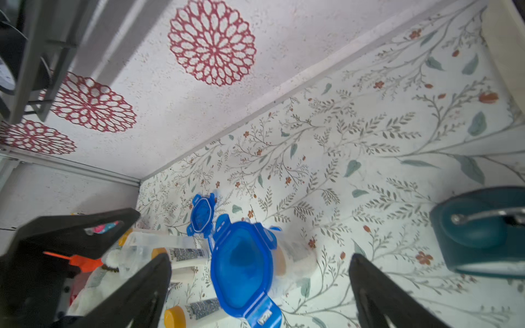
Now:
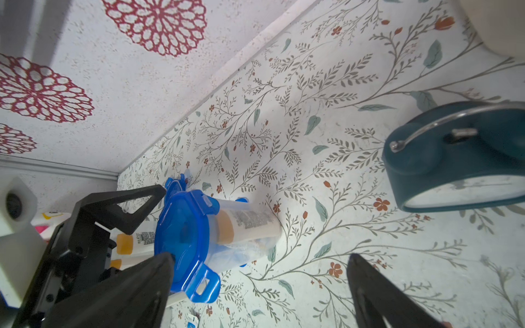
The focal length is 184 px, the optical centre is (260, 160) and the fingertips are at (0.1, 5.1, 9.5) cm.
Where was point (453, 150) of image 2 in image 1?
[514, 233]
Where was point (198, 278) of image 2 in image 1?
[262, 309]
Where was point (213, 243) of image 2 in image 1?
[274, 276]
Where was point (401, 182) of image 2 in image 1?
[455, 248]
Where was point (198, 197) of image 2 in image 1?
[260, 230]
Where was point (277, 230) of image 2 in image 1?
[313, 266]
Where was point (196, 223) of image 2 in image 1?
[261, 256]
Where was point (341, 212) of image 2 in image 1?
[381, 259]
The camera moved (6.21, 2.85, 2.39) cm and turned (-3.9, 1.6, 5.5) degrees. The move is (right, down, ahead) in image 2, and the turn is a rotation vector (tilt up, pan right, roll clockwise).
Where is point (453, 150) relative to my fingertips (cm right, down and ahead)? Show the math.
In image 1: (514, 233)
Lens distortion: small
With the camera's turn undone = (514, 233) rotated by (3.9, -1.6, -5.5) degrees = (500, 194)
Parallax in x = 500 - 453 = 47 px
Pixels from centre = 500 - 260 = 240 px
Depth = (focal length · move right - pixels from centre · move ahead) / parallax = (184 · 6.21 - 240 · 2.39) / 47 = (1142.64 - 573.6) / 47 = 569.04 / 47 = 12.1 cm
Right of the camera = (x - centre x) · depth / focal length = (453 - 260) · 12.1 / 184 = 12.7 cm
Down from the camera = (y - centre y) · depth / focal length = (150 - 160) · 12.1 / 184 = -0.7 cm
From the fingertips = (right, down, depth) - fingertips = (12.7, -0.7, 12.1) - (0.1, 5.1, 9.5) = (12.6, -5.8, 2.6) cm
Between the fingers? no
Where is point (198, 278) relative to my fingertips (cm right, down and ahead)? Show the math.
In image 1: (262, 309)
Lens distortion: small
With the camera's turn undone = (262, 309) rotated by (3.9, -1.6, -5.5) degrees = (270, 289)
Parallax in x = 270 - 198 = 72 px
Pixels from centre = 270 - 260 = 10 px
Depth = (focal length · move right - pixels from centre · move ahead) / parallax = (184 · 6.21 - 10 · 2.39) / 72 = (1142.64 - 23.9) / 72 = 1118.74 / 72 = 15.5 cm
Right of the camera ≈ -5.3 cm
Down from the camera ≈ 9.3 cm
From the fingertips = (right, down, depth) - fingertips = (-5.3, 9.3, 15.5) - (0.1, 5.1, 9.5) = (-5.4, 4.2, 6.0) cm
Between the fingers? no
